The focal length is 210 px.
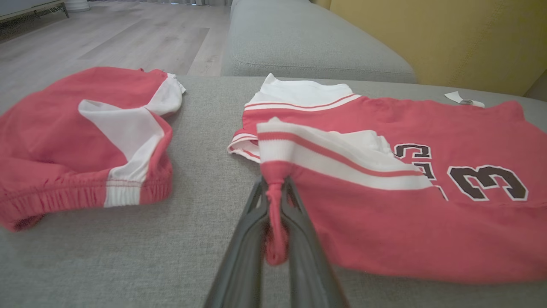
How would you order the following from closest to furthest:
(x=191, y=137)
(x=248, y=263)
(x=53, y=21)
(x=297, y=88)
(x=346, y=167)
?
(x=248, y=263)
(x=346, y=167)
(x=191, y=137)
(x=297, y=88)
(x=53, y=21)

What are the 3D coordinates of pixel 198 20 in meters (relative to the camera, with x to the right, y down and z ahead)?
(-0.789, -1.513, 2.172)

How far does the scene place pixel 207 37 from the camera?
175.1cm

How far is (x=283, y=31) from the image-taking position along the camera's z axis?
2.035 ft

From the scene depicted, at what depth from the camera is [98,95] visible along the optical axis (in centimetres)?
20.0

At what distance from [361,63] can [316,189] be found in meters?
0.556

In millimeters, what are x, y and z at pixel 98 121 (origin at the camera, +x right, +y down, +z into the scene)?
(-121, -29, 140)

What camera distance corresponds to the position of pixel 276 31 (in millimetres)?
625

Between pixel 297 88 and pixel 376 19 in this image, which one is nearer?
pixel 297 88

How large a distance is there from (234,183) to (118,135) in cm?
9.2

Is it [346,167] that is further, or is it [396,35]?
[396,35]

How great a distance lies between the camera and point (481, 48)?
1.572 feet

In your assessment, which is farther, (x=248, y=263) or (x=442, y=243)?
(x=442, y=243)

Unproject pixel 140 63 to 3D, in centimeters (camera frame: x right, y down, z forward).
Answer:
(-81.6, -61.5, 125.8)

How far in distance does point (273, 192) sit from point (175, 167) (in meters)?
0.131

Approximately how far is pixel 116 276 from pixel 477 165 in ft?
1.072

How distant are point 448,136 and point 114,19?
294.2cm

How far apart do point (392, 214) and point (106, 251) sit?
0.185 metres

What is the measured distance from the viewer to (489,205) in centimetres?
16.9

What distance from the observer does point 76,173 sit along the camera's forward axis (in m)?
0.130

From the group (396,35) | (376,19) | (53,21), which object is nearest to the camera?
(396,35)

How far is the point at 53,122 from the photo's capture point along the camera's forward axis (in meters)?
0.156

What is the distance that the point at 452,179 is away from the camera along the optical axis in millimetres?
192
